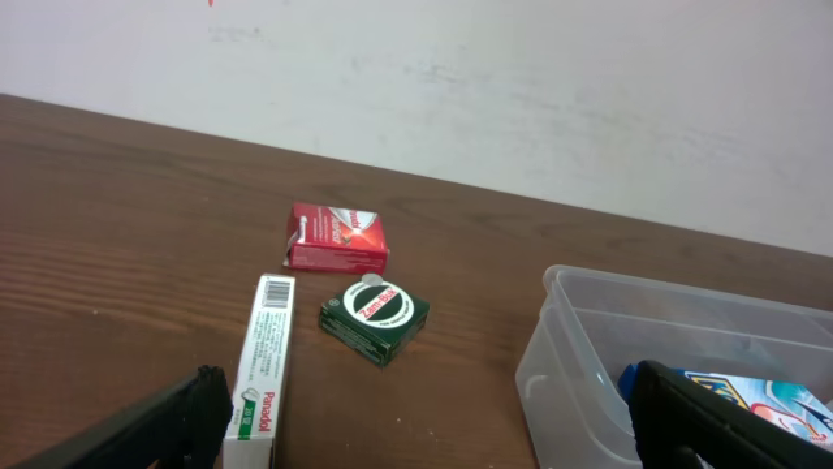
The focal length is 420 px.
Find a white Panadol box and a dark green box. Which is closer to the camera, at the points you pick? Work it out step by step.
White Panadol box: at (258, 388), depth ~ 21.7 cm
Dark green box: at (374, 317), depth ~ 31.9 cm
Compare the depths: 21.7 < 31.9
Closer: white Panadol box
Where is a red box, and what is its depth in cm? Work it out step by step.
Pixel: (336, 242)
Opposite edges: (288, 234), (385, 244)
Size in pixels = sqrt((385 - 288)**2 + (244 - 234)**2) = 98 px
Actual size ~ 8.8 cm
Distance = focal length * actual size / size in pixels = 420 * 8.8 / 98 = 37.7 cm
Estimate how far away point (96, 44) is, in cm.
50.7
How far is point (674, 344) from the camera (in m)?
0.34
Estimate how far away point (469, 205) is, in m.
0.58
